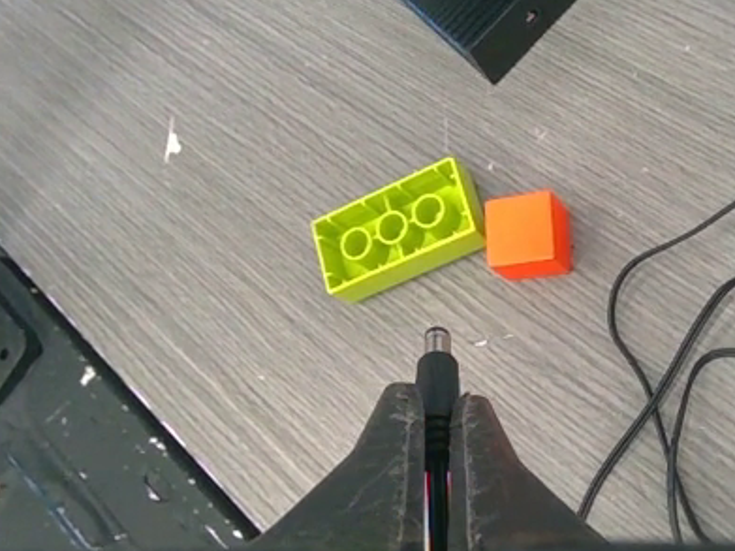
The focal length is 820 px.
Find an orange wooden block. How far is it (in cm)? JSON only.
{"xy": [525, 219], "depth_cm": 28.5}
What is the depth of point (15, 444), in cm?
38.8
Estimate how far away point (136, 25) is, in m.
0.417
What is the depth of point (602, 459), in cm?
28.4
